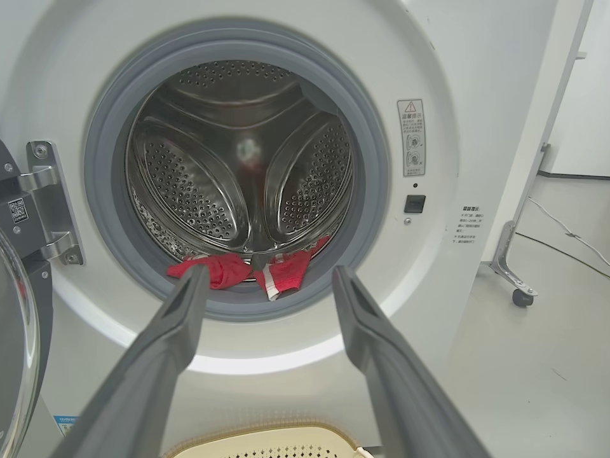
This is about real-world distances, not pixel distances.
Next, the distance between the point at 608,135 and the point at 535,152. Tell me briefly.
approx 2502mm
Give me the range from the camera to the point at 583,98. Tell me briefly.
Around 2500mm.
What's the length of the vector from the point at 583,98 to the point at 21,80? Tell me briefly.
That's roughly 3384mm.
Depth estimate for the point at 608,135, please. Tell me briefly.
The depth is 2631mm.
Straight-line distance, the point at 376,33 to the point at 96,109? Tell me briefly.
approx 264mm
